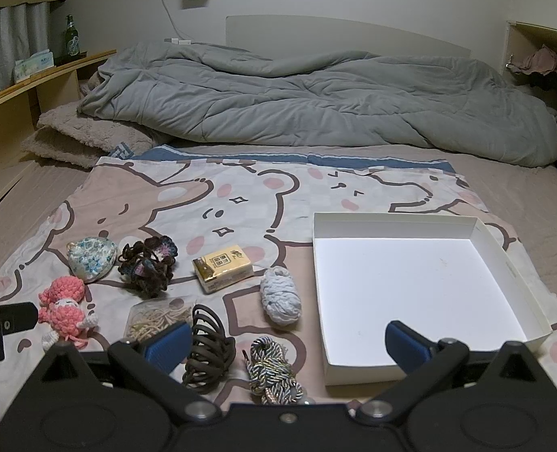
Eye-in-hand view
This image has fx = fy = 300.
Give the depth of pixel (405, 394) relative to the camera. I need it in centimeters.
The depth is 5.6cm.

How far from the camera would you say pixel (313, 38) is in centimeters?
Around 113.9cm.

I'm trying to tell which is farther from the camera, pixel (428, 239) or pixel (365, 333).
Pixel (428, 239), it's more distant.

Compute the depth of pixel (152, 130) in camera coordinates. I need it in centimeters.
85.1cm.

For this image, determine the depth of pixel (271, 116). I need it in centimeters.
I'd estimate 85.2cm.

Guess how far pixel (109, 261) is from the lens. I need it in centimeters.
Its depth is about 43.0cm.

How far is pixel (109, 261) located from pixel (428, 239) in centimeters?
Straight line: 54.9cm.

